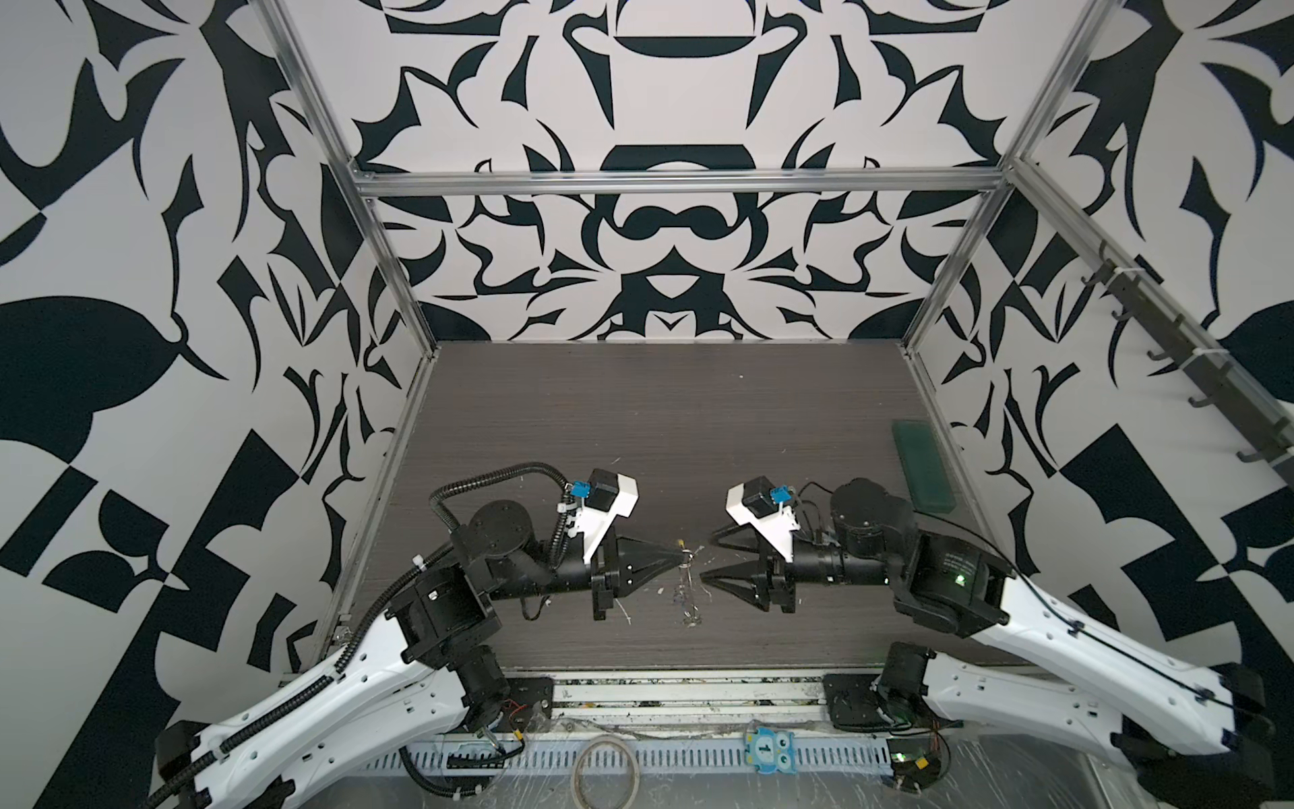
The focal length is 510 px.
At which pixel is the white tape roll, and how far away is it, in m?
(604, 737), 0.724 m
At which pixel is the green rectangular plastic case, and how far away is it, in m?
(929, 483), 0.976 m
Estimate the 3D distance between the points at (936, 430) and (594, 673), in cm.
85.4
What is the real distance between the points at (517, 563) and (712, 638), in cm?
49.2
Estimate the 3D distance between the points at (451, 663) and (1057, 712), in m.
0.690
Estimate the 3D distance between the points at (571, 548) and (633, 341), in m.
0.794
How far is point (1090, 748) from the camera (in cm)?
50.3
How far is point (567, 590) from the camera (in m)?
0.525
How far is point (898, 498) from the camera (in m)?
0.471
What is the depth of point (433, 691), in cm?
61.7
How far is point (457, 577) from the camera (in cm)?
51.6
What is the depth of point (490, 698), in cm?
65.2
